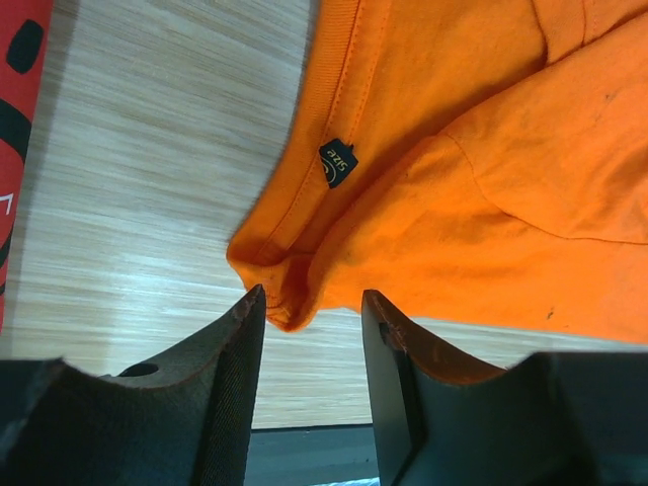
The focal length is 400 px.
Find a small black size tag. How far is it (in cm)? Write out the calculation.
Pixel: (338, 159)
Endpoints: (330, 140), (345, 177)
Size in pixels = √((345 - 330)² + (177 - 140)²) = 40 px
True size ≈ 1.5 cm
Distance from the camera = focal length × true size / size in pixels = 400 × 1.5 / 40 = 15.0 cm
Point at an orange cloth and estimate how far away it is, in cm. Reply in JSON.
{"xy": [491, 207], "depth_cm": 18.9}
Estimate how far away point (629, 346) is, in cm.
36.1
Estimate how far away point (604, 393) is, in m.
0.033
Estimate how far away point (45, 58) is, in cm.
10.8
